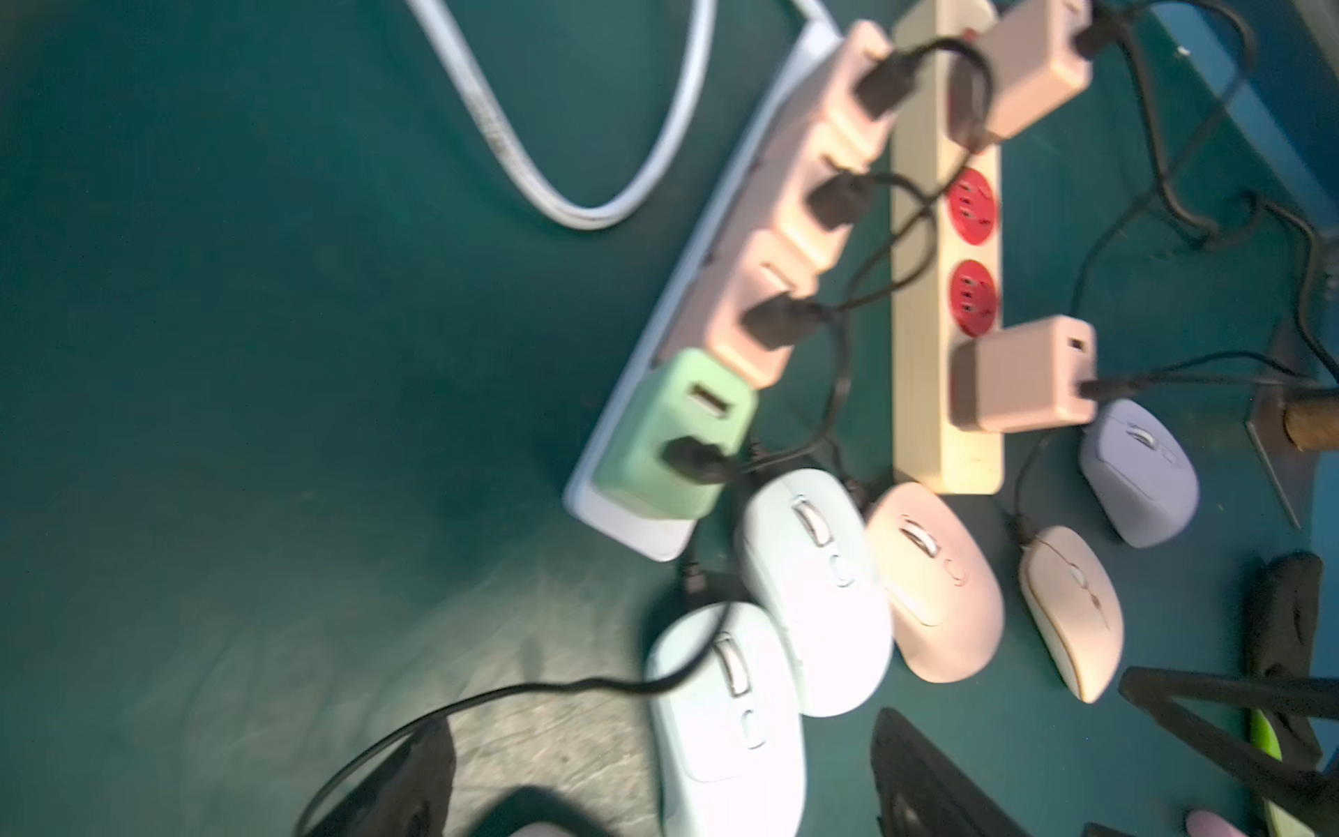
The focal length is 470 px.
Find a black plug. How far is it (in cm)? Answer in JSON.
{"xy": [783, 321], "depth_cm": 12.0}
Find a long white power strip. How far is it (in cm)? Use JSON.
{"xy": [657, 538], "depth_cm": 16.5}
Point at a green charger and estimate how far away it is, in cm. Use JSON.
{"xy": [690, 399], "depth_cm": 12.3}
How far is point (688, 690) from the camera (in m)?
0.17
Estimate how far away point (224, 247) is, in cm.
14.2
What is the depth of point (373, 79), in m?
0.16
